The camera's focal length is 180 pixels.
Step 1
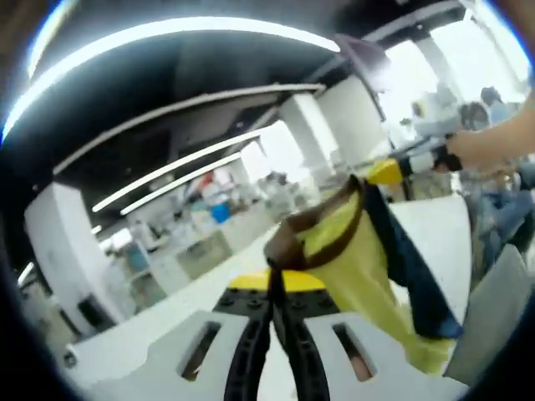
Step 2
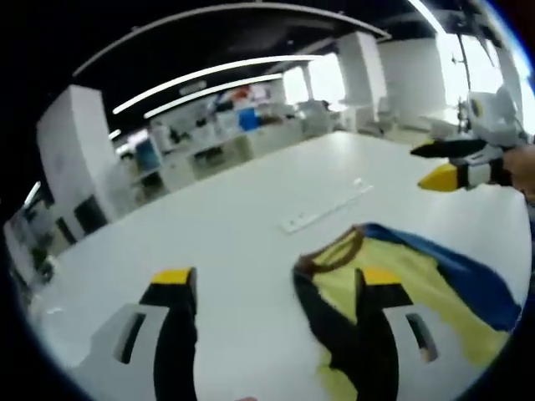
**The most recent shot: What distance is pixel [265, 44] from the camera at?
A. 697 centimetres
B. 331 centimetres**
B

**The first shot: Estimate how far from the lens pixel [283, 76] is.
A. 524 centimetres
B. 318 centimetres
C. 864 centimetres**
B

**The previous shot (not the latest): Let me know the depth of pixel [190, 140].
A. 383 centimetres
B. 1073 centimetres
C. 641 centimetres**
A

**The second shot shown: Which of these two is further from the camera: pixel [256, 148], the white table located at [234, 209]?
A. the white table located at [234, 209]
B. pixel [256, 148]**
B

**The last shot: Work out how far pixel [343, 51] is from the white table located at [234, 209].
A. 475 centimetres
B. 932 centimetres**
A

